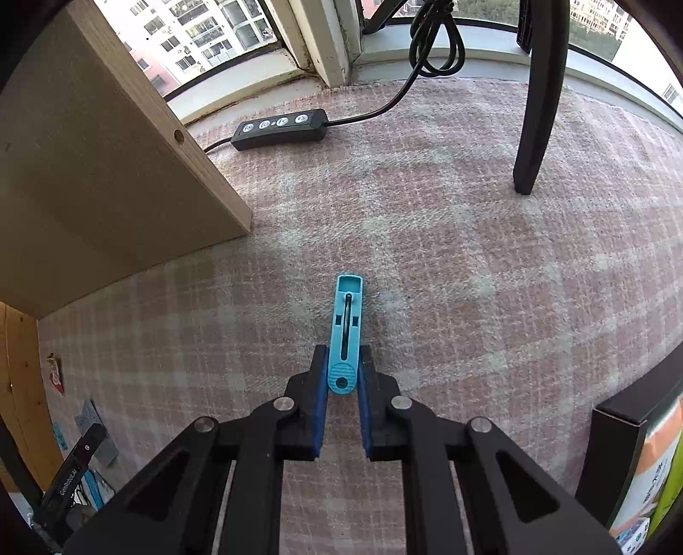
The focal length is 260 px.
[request] What's the distance to the plaid cloth at (469, 278) from the camera position, in cm? Round it. Answer in a sentence.
[reply] The distance from the camera to the plaid cloth at (469, 278) is 12 centimeters.
[request] Need depth of point (185, 200) from the camera. [cm] Round it. Answer in a sentence.
[reply] The distance between the camera and point (185, 200) comes out to 11 centimeters.
[request] Which is at less depth: point (181, 165) or point (234, 247)? Answer in a sentence.
[reply] Of point (181, 165) and point (234, 247), the one in front from the camera's view is point (181, 165).
[request] Are the camera and the blue clip at (347, 333) separated by more than 6 centimeters?
[reply] yes
